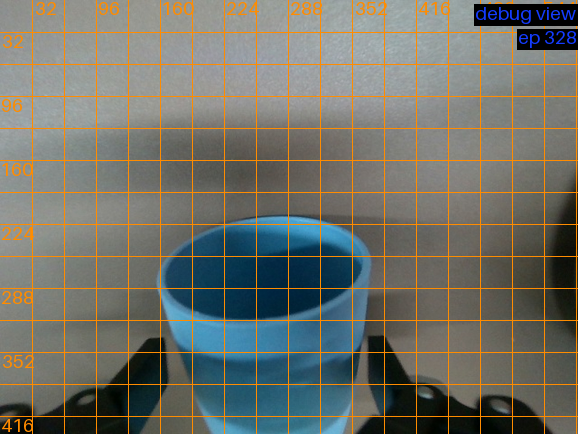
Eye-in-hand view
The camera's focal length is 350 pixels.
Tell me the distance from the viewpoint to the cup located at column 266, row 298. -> ~0.175 m
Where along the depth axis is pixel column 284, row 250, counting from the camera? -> ~0.167 m
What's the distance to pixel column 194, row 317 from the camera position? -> ~0.109 m
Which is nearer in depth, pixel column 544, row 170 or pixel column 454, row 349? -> Pixel column 544, row 170
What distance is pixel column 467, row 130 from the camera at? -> ~0.148 m
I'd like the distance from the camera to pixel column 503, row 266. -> ~0.167 m
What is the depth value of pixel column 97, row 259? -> ~0.177 m
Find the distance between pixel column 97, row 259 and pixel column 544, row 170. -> ~0.215 m
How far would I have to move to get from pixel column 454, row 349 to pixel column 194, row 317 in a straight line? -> ~0.144 m
